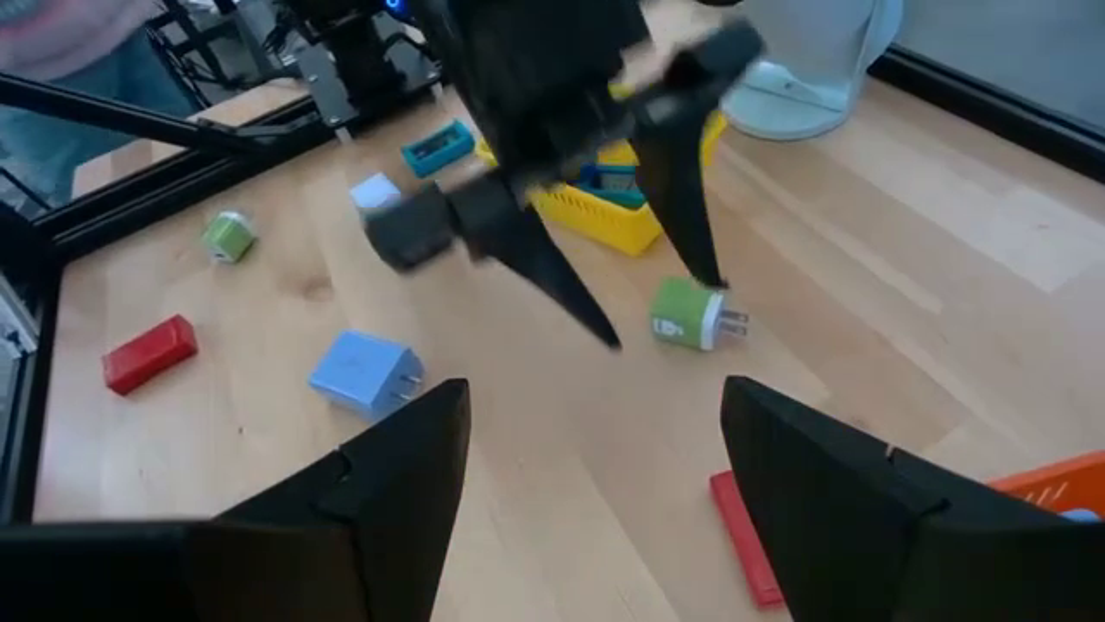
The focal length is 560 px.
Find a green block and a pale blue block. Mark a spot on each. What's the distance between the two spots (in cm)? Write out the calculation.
Green block: at (228, 235), depth ≈ 47.6 cm
Pale blue block: at (366, 370), depth ≈ 35.3 cm
Difference across the image ≈ 18.9 cm
Depth difference = 47.6 - 35.3 = 12.3 cm
Straight-line distance = √(difference across the image² + depth difference²) = √(18.9² + 12.3²) = 22.5 cm
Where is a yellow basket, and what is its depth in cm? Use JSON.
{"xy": [624, 227], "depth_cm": 37.5}
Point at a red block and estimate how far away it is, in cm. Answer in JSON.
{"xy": [163, 346], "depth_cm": 42.0}
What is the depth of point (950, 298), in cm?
33.3
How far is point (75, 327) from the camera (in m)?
0.478
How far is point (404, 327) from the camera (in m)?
0.404
